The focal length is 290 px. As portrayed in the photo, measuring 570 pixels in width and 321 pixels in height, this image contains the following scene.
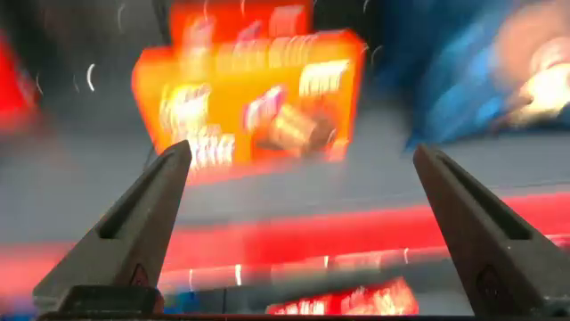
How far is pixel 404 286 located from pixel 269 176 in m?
0.395

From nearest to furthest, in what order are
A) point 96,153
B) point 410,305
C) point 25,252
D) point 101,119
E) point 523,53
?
point 25,252 < point 523,53 < point 96,153 < point 101,119 < point 410,305

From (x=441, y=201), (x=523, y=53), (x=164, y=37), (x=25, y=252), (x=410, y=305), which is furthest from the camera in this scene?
(x=410, y=305)

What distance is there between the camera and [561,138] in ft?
0.979

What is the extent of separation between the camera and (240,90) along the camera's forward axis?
0.794 ft

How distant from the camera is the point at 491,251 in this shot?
0.078 meters

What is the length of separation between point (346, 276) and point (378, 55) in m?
0.456

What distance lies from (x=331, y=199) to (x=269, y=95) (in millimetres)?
105

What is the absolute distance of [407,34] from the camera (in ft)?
1.125

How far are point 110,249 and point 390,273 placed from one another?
67.0 centimetres

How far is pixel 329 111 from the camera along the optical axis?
0.924ft

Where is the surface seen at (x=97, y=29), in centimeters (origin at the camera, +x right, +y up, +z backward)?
(-26.4, 18.4, -40.7)

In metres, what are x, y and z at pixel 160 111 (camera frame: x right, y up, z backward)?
(-0.100, 0.040, -0.235)

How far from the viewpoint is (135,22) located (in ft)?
1.335

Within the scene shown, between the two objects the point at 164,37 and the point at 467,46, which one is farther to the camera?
the point at 164,37

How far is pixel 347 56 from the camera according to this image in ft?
0.811

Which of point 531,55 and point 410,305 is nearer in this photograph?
point 531,55

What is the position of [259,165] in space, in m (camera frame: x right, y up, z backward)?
(-0.025, -0.005, -0.291)

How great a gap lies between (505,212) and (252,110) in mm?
205

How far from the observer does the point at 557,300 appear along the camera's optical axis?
0.204ft

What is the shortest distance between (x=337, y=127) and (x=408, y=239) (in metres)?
0.125

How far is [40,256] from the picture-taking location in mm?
223

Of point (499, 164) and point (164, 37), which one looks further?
point (164, 37)
